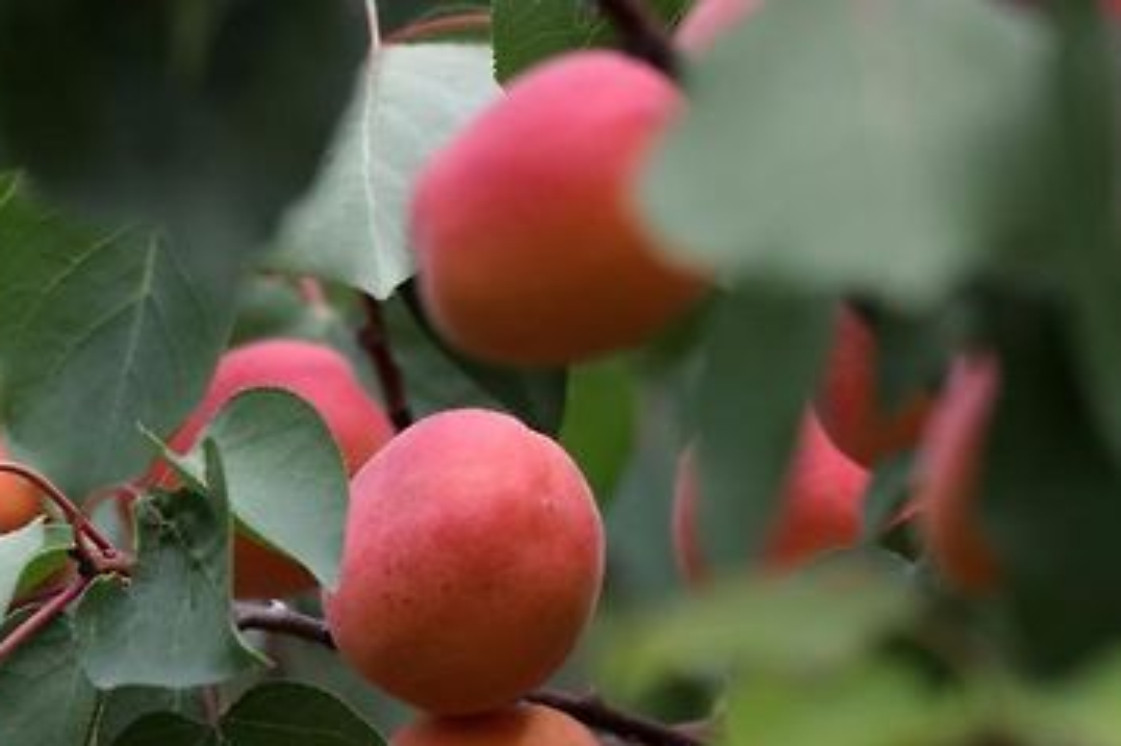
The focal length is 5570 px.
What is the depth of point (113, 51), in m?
0.770
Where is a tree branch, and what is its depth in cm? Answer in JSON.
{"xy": [629, 728], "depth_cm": 103.7}
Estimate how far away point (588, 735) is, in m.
1.014
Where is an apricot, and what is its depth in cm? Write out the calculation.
Location: (551, 216)
Opposite edges: (510, 363), (604, 51)
Apparent size = sqrt((604 - 510)^2 + (363 - 51)^2) = 326 px
Physical size ≈ 4.4 cm
Depth = focal length * physical size / apparent size = 5570 * 4.4 / 326 = 75.2 cm
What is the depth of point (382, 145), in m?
1.075
